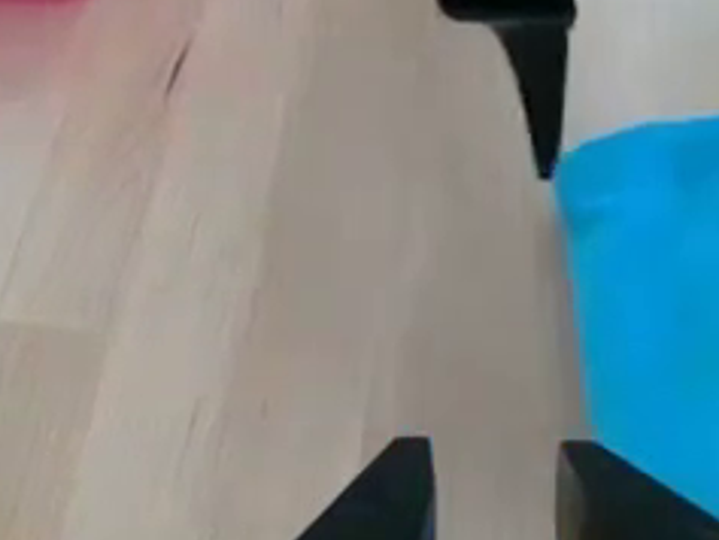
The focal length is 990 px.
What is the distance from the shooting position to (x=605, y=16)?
0.421m

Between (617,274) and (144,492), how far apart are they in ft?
0.583

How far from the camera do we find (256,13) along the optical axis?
439mm

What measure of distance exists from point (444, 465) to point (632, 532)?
0.248m

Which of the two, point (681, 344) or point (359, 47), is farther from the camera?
point (359, 47)

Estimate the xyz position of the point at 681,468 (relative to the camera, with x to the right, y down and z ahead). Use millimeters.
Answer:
(100, 62, 301)

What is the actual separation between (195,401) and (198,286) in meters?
0.047

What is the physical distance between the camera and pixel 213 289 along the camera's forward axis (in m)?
0.368

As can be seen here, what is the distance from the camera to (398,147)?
39.4cm

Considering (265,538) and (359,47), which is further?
(359,47)

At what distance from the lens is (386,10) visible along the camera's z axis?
433 mm

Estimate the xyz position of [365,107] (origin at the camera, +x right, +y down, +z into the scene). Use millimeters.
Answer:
(2, -65, 406)

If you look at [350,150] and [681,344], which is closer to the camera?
[681,344]

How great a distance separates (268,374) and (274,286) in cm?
3.6

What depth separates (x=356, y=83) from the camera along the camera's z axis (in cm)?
41.3

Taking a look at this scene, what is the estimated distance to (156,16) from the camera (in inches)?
17.47

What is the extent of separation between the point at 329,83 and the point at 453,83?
0.168ft

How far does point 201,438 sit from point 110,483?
1.34 inches

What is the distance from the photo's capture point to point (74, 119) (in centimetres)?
41.7

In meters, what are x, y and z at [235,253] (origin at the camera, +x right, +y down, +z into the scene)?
(-0.047, -0.006, 0.375)

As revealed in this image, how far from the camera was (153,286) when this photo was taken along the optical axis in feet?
1.218
